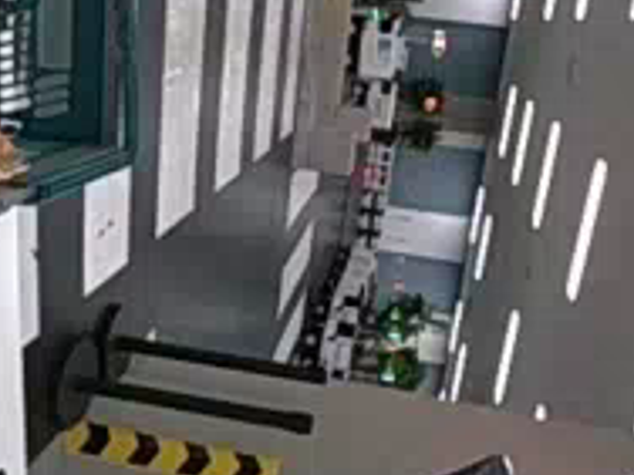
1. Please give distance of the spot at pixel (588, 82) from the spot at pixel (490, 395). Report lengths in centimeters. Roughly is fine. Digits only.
416
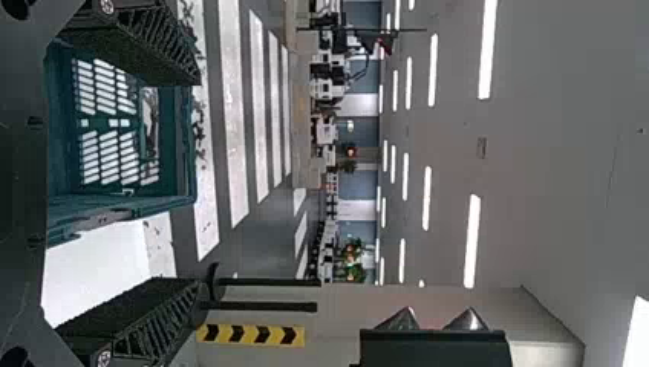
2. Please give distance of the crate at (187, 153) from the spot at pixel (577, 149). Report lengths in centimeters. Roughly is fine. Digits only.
272
